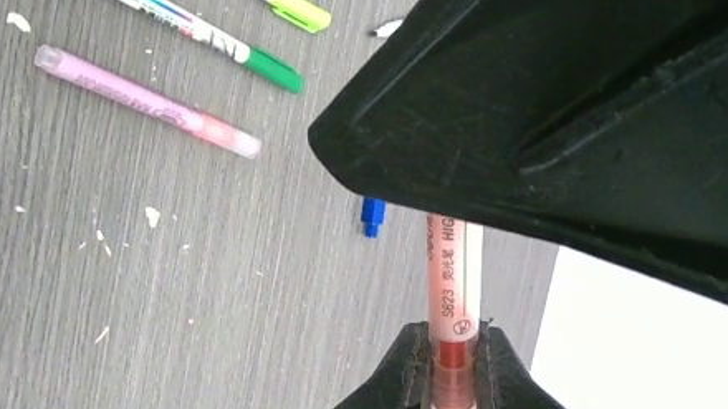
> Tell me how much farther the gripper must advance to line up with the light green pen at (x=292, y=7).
259 millimeters
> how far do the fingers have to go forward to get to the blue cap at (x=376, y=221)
233 millimeters
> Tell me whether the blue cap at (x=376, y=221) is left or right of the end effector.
left
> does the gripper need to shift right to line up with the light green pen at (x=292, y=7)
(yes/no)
no
